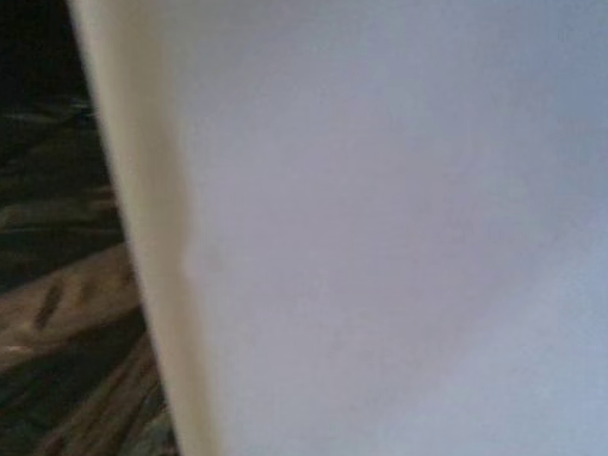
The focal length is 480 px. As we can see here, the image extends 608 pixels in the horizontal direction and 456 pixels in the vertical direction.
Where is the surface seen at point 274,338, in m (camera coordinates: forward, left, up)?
(0.090, 0.005, -0.021)

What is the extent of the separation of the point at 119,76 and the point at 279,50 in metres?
0.034

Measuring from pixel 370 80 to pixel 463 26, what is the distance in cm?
1.8

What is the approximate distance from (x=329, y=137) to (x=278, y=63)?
1.6 cm

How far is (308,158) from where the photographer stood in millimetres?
87

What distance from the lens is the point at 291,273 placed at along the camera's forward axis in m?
0.089

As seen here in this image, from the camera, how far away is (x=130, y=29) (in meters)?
0.095

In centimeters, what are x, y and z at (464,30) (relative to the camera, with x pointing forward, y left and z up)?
(8.1, -2.7, 3.3)

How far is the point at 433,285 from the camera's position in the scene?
8.5 cm

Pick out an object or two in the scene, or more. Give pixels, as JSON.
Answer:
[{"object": "panel", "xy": [448, 251]}]

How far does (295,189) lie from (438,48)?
0.034 m

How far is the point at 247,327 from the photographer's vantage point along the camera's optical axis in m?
0.091

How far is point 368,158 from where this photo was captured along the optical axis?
0.279 ft

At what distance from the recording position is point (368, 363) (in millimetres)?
87

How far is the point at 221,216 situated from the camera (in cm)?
9.0
